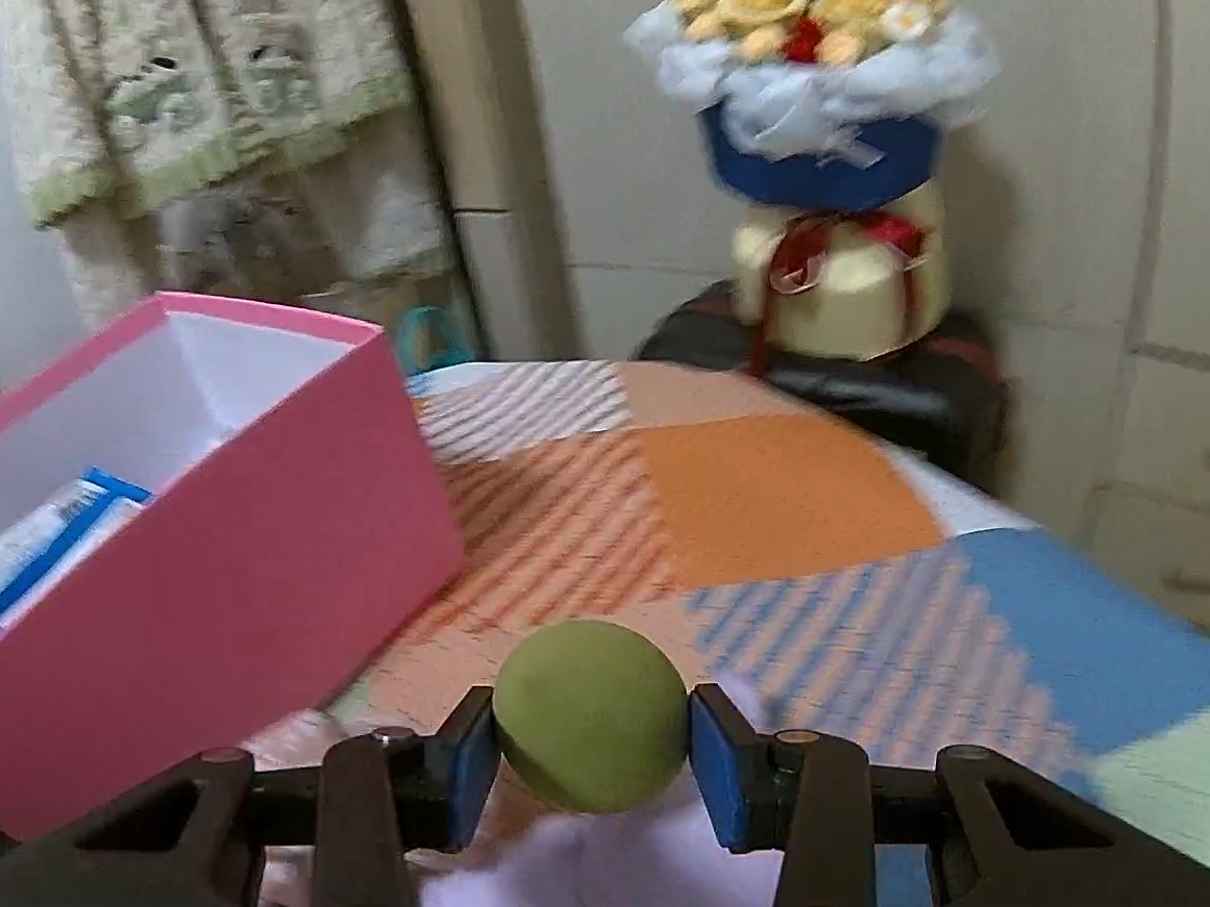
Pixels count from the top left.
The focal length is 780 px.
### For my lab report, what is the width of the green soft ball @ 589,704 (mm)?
approximately 33 mm

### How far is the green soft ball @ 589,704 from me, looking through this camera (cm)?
approximately 12.7 cm

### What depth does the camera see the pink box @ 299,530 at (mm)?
approximately 243 mm

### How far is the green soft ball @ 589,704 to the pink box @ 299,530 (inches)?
approximately 6.0 in

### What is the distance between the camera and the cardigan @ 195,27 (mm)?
approximately 741 mm

